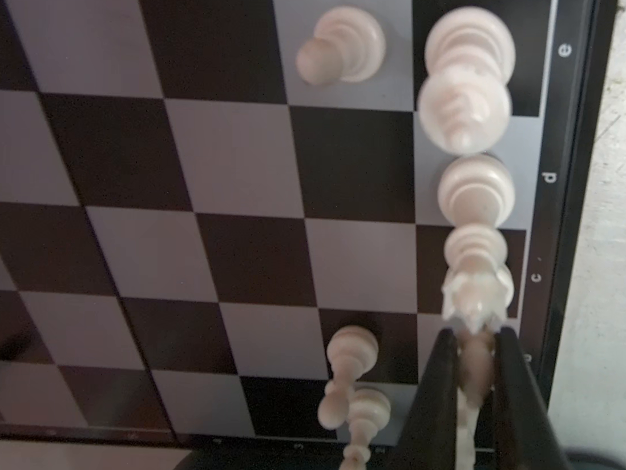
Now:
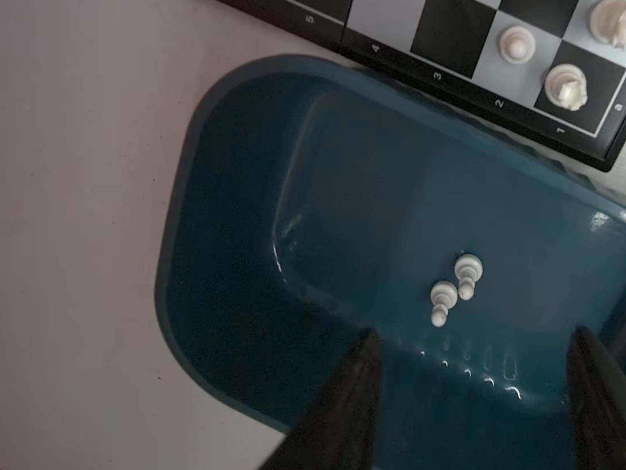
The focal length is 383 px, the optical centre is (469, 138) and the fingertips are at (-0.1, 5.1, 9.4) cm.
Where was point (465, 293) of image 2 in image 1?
out of view
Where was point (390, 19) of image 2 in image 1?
[216, 414]
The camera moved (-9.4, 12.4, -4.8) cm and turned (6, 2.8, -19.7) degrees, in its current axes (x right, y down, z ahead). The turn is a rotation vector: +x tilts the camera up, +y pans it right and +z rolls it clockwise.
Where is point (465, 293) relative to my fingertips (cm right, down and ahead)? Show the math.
Same point in image 1: out of view, so can't triangulate
Estimated depth ≈ 20.0 cm
Right of the camera ≈ -0.2 cm
Down from the camera ≈ 7.5 cm
Offset = (right, down, depth) - fingertips = (-0.2, 7.5, 20.0) - (-0.1, 5.1, 9.4) = (-0.1, 2.4, 10.6) cm
Between the fingers? no
